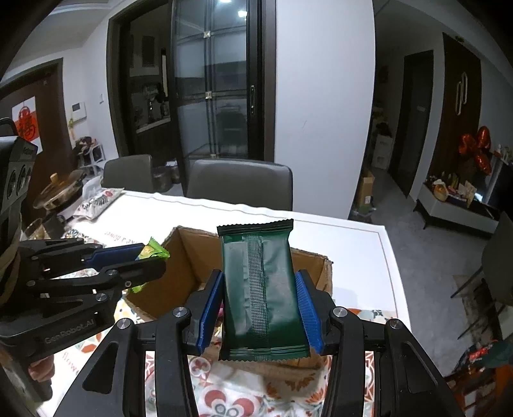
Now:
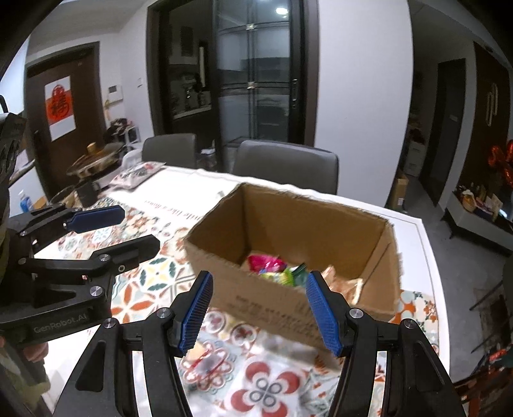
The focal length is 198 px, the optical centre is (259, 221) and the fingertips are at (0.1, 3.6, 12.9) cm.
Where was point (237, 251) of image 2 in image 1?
[185, 286]
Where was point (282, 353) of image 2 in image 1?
[236, 381]
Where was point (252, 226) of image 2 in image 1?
[196, 262]
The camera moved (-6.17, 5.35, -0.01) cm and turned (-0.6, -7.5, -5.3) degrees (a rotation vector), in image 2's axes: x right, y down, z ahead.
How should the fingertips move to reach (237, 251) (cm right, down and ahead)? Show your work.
In image 1: (185, 286)
Lens distortion: too large to triangulate
Estimated depth: about 35.0 cm
Right of the camera = (x - centre x) * depth / focal length = (237 - 259) * 35.0 / 198 = -3.9 cm
Down from the camera = (y - centre y) * depth / focal length = (251 - 221) * 35.0 / 198 = 5.3 cm
Offset = (right, down, depth) - fingertips = (-3.9, 5.3, 35.0) - (0.1, 3.6, 12.9) = (-4.0, 1.7, 22.1) cm
Is that point where the fingertips would close? no
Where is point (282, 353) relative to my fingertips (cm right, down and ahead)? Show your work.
In image 1: (236, 381)
Lens distortion: too large to triangulate
Estimated depth: about 23.6 cm
Right of the camera: about 3.4 cm
Down from the camera: about 18.8 cm
Offset = (right, down, depth) - fingertips = (3.4, 18.8, 23.6) - (0.1, 3.6, 12.9) = (3.3, 15.2, 10.7) cm
Is that point where the fingertips would close? no
